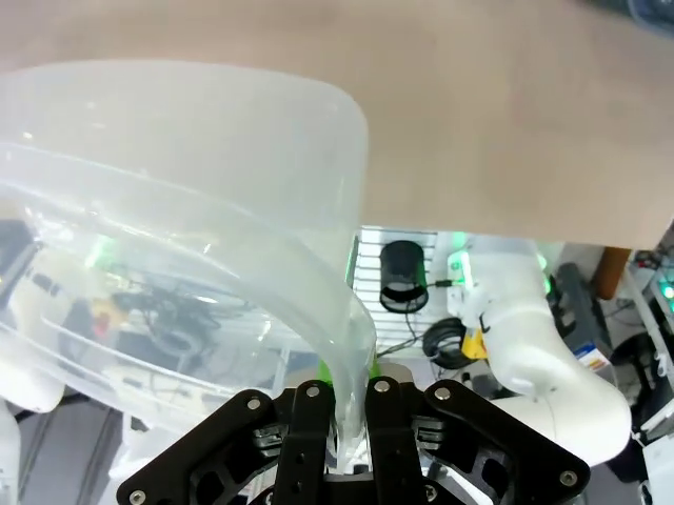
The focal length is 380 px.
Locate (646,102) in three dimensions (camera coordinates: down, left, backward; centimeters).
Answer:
(-17.5, -34.1, -29.5)

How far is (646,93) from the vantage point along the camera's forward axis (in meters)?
0.29

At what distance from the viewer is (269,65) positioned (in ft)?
1.08

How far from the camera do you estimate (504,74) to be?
312 millimetres

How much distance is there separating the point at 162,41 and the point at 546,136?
40.7 centimetres

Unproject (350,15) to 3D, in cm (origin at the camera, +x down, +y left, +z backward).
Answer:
(-21.8, -1.1, -29.1)

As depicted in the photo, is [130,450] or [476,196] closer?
[476,196]

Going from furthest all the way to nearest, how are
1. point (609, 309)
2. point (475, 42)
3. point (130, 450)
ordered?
point (609, 309), point (130, 450), point (475, 42)

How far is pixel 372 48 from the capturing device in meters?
0.31

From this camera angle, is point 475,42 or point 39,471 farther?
point 39,471

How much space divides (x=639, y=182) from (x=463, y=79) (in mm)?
270

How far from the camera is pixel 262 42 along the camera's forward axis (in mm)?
313

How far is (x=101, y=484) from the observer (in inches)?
89.63

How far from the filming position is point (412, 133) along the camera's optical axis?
0.37 m

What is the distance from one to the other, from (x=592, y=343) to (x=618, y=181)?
1.25 m

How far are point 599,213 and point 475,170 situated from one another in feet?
0.61

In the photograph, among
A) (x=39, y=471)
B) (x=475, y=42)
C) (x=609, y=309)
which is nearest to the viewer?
(x=475, y=42)

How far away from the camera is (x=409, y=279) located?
616 millimetres

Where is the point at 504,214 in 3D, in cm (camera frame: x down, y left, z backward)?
(-5.5, -19.8, -42.1)

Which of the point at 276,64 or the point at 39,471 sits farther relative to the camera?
the point at 39,471

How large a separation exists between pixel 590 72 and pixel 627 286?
1.72 meters

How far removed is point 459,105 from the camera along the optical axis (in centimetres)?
34.0

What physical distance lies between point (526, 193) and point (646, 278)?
181.7 cm
